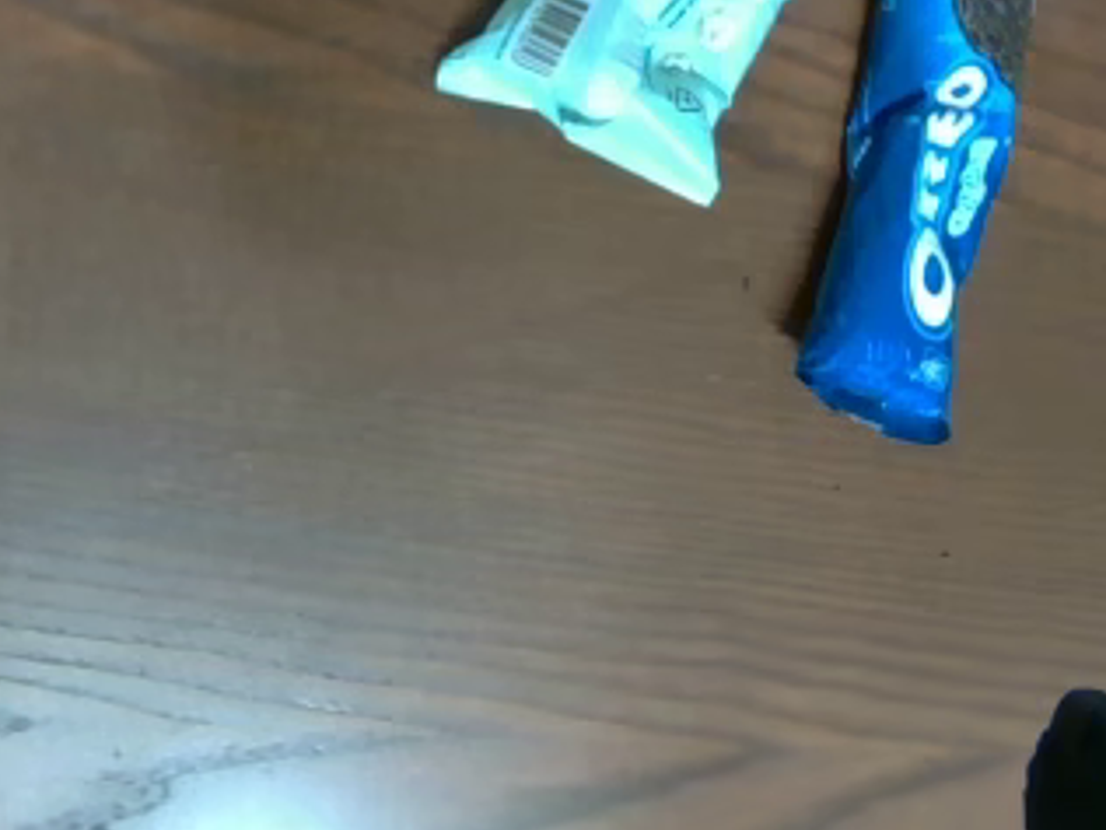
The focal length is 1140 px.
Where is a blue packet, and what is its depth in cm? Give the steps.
Location: (932, 120)
Endpoints: (860, 105), (1011, 137)
Span in the image = sqrt((1011 - 860)^2 + (137 - 105)^2) = 154 px
True span ≈ 4.4 cm
Depth = focal length * true span / span in the image = 1140 * 4.4 / 154 = 32.6 cm
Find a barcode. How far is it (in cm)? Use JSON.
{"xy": [551, 29], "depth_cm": 31.0}
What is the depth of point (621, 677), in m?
0.345
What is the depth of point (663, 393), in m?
0.348
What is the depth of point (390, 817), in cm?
33.0
